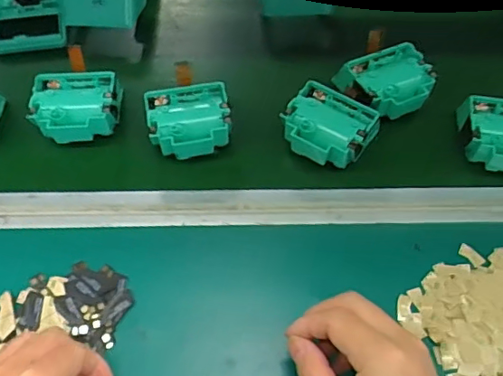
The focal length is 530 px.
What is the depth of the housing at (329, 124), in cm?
47.9
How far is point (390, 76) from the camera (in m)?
0.488
